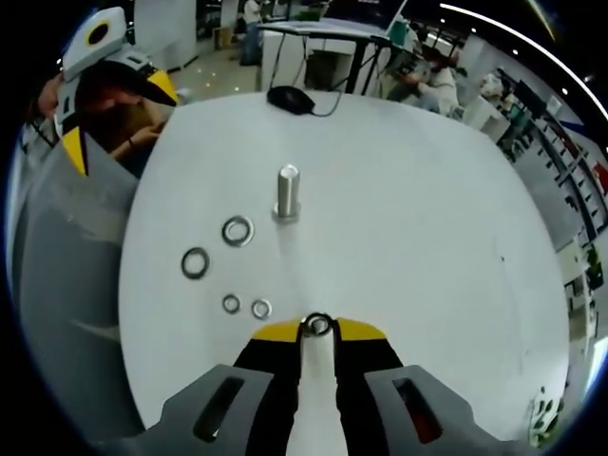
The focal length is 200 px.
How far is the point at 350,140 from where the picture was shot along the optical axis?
315mm

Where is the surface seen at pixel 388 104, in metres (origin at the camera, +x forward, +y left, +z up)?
(0.436, -0.206, 0.342)

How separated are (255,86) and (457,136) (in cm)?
248.9

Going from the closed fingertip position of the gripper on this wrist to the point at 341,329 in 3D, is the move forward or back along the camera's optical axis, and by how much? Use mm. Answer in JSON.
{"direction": "back", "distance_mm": 36}

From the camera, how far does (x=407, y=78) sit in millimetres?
1370

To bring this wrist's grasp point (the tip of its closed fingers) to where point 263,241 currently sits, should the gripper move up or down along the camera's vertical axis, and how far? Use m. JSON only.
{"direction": "up", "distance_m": 0.051}

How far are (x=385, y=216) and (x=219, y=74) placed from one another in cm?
359.9

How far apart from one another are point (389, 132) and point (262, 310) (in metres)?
0.387

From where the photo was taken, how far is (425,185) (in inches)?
11.45

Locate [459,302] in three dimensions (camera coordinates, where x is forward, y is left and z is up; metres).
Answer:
(0.201, -0.195, -0.093)

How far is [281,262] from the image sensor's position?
0.656 feet

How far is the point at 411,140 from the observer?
0.358 metres

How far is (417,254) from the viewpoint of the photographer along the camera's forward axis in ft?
0.742

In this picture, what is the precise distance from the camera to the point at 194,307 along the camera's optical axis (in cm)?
16.4

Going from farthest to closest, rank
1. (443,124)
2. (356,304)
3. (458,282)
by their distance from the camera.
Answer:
(443,124) → (458,282) → (356,304)

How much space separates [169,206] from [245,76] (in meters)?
3.144

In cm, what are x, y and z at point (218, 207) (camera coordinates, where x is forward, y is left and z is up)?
(22.0, 11.1, 2.9)

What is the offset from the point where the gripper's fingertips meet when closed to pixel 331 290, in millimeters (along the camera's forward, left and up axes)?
(68, -15, 4)

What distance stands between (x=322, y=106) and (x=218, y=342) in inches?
17.26

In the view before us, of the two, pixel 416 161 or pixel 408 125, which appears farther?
pixel 408 125

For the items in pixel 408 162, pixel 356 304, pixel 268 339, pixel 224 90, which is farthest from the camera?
pixel 224 90

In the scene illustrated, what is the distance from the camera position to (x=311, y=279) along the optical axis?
0.196m

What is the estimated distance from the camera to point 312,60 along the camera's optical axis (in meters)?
1.632

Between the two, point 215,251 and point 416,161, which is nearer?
point 215,251

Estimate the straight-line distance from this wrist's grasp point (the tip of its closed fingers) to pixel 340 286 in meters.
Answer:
0.076

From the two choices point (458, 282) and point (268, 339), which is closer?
point (268, 339)

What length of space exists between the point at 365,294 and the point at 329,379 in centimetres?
9.4
